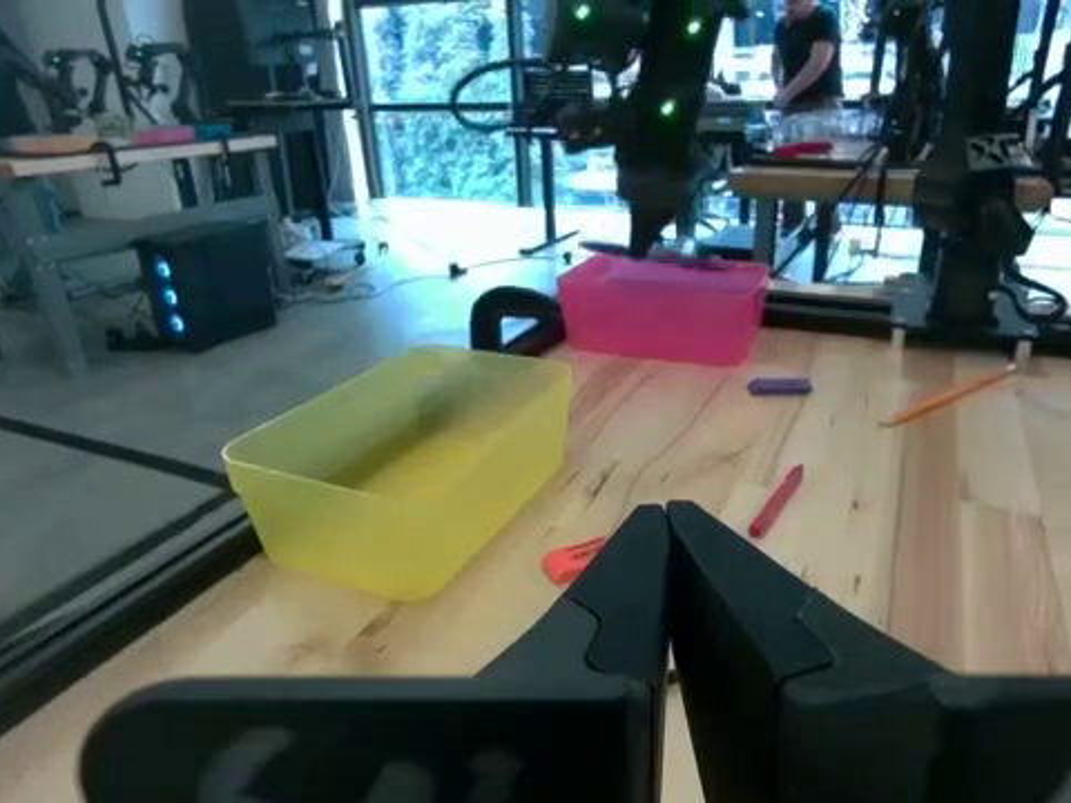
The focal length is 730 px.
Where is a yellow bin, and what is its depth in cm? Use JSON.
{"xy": [391, 471], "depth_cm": 47.4}
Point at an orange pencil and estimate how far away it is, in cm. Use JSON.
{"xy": [940, 400], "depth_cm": 56.7}
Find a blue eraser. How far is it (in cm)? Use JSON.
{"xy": [768, 387], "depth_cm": 59.2}
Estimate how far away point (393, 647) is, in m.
0.33
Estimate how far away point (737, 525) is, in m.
0.42
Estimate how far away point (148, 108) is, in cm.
317.2
